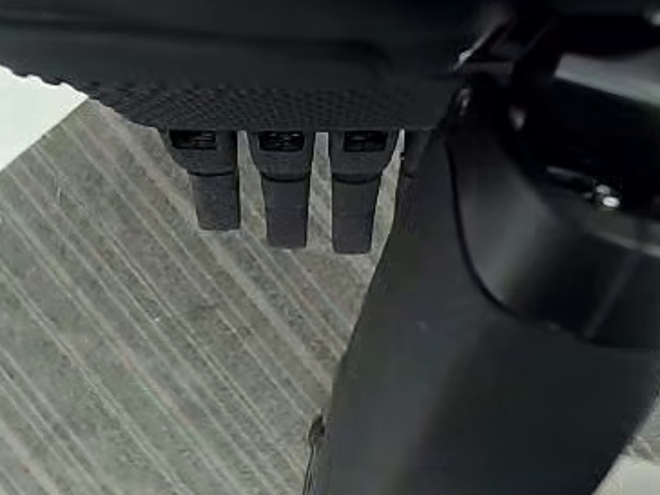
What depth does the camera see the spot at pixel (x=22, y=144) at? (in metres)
0.579 m
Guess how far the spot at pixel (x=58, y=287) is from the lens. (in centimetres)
58.2 cm
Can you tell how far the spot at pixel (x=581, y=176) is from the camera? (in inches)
2.4 in
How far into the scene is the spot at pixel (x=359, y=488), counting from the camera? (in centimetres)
8.9 cm
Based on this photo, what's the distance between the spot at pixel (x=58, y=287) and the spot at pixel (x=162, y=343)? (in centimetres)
12.4 cm
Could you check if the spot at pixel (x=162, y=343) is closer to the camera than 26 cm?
no
